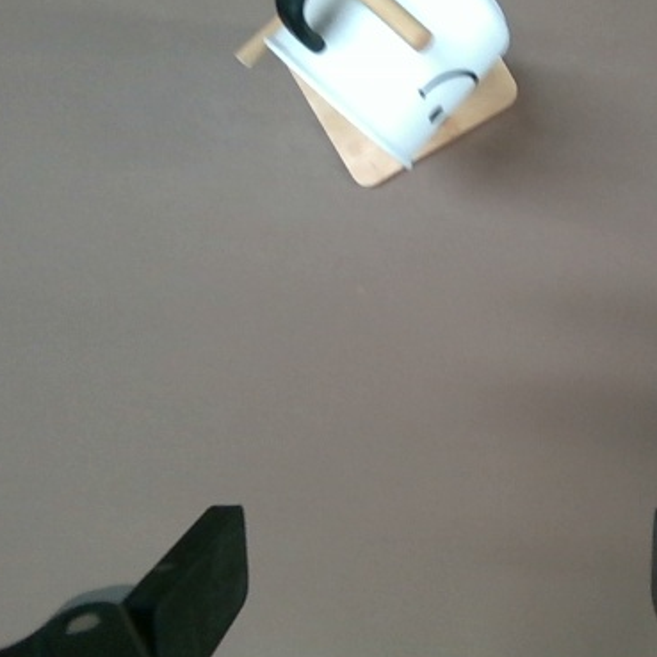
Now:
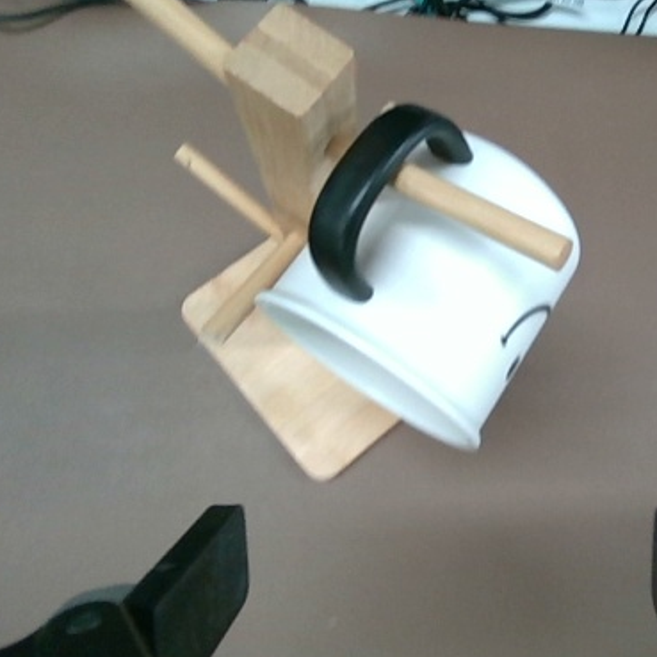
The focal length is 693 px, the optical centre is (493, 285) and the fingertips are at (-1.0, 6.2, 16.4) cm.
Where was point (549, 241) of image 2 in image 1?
[414, 29]
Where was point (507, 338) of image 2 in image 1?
[426, 92]
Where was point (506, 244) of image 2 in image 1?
[390, 27]
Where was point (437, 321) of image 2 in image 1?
[368, 73]
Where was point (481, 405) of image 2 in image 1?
[409, 141]
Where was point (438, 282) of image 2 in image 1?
[371, 44]
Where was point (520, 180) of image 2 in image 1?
out of view
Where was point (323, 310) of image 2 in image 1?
[294, 55]
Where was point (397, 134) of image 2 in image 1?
out of view
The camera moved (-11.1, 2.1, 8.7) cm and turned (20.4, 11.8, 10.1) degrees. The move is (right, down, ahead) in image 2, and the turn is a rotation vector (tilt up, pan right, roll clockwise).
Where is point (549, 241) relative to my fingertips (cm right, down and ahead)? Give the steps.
In image 1: (414, 29)
Lens distortion: small
Without the rotation = (414, 29) rotated by (-20.4, -11.8, -10.1) degrees = (250, 310)
Shift in x = 250 - 549 = -299 px
Pixels from centre = 250 - 493 = -243 px
Depth = (focal length · move right - pixels from centre · move ahead) / shift = (693 · (-11.1) - (-243) · 8.7) / (-299) = (-7692.3 - (-2114.1)) / (-299) = -5578.2 / (-299) = 18.7 cm
Right of the camera = (x - centre x) · depth / focal length = (549 - 493) · 18.7 / 693 = 1.5 cm
Down from the camera = (y - centre y) · depth / focal length = (241 - 285) · 18.7 / 693 = -1.2 cm
Offset = (right, down, depth) - fingertips = (1.5, -1.2, 18.7) - (-1.0, 6.2, 16.4) = (2.5, -7.4, 2.3) cm
Between the fingers? no
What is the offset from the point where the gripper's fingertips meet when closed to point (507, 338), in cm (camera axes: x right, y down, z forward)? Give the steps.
In image 1: (426, 92)
Lens distortion: small
Without the rotation = (426, 92) rotated by (-20.4, -11.8, -10.1) degrees = (269, 368)
Shift in x = 269 - 507 = -238 px
Pixels from centre = 269 - 493 = -224 px
Depth = (focal length · move right - pixels from centre · move ahead) / shift = (693 · (-11.1) - (-224) · 8.7) / (-238) = (-7692.3 - (-1948.8)) / (-238) = -5743.5 / (-238) = 24.1 cm
Right of the camera = (x - centre x) · depth / focal length = (507 - 493) · 24.1 / 693 = 0.5 cm
Down from the camera = (y - centre y) · depth / focal length = (338 - 285) · 24.1 / 693 = 1.8 cm
Offset = (right, down, depth) - fingertips = (0.5, 1.8, 24.1) - (-1.0, 6.2, 16.4) = (1.5, -4.4, 7.7) cm
Between the fingers? no
